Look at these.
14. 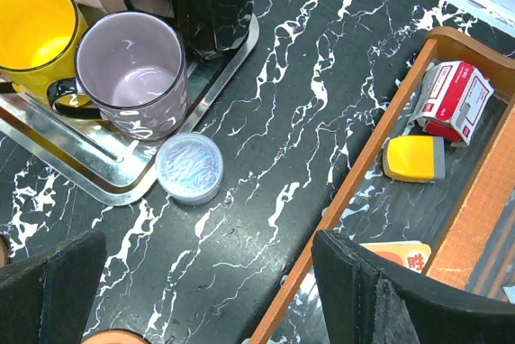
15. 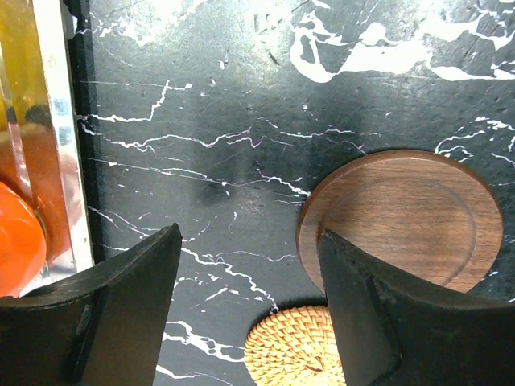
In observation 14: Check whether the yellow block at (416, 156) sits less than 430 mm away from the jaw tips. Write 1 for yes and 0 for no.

1

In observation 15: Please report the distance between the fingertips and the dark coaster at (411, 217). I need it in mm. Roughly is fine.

74 mm

